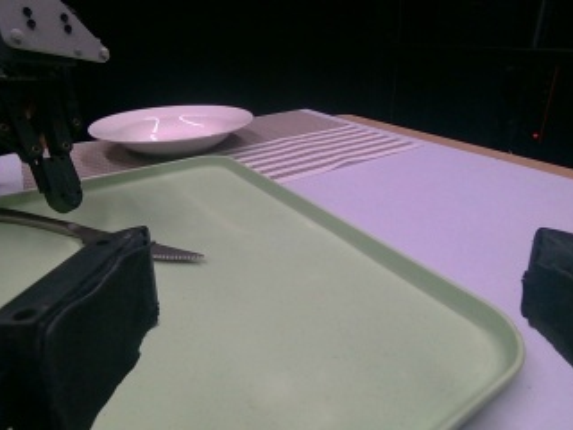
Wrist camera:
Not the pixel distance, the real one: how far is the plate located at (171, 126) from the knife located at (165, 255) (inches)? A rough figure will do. About 14 in
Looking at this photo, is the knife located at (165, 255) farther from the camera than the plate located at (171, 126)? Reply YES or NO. NO
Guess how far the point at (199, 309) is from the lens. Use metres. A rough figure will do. About 0.23 m
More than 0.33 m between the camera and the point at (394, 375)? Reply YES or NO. NO
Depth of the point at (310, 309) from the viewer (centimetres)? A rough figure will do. About 22 cm
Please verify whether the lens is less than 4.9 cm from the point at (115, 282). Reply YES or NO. NO
